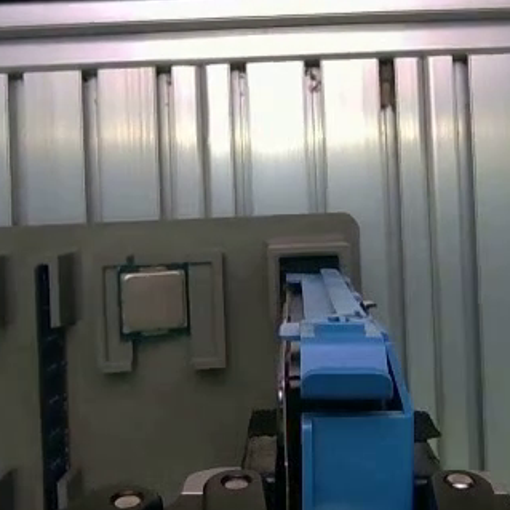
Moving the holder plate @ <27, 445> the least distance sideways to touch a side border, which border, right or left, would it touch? left
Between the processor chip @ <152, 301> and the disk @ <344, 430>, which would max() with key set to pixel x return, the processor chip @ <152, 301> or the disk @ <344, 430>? the disk
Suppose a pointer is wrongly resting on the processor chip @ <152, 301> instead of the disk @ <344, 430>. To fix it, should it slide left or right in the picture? right
